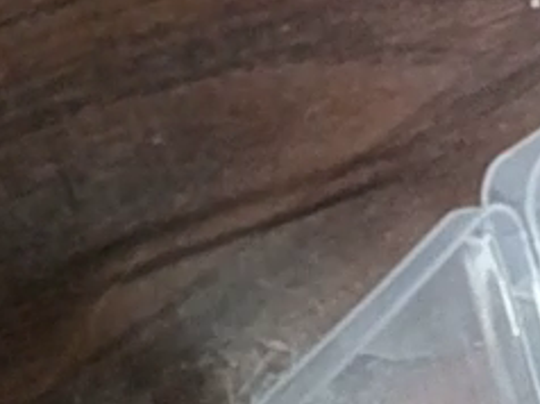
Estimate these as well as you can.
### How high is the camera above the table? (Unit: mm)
The camera is at 105 mm.

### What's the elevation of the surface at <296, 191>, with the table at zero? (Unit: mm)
Its height is 0 mm.

